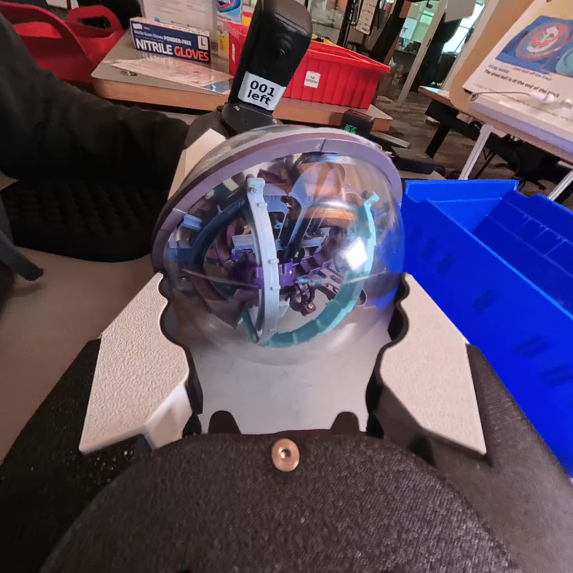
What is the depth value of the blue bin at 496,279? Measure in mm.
Approximately 202 millimeters.

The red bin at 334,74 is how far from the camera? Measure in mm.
Approximately 645 millimeters.

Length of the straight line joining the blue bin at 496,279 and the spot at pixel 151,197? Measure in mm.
Approximately 377 millimeters.

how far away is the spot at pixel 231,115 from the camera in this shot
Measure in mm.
Approximately 222 millimeters.

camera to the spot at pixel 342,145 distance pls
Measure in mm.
Approximately 106 millimeters.

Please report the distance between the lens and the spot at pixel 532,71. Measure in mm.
Approximately 335 millimeters.

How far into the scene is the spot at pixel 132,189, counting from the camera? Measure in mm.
Approximately 307 millimeters.

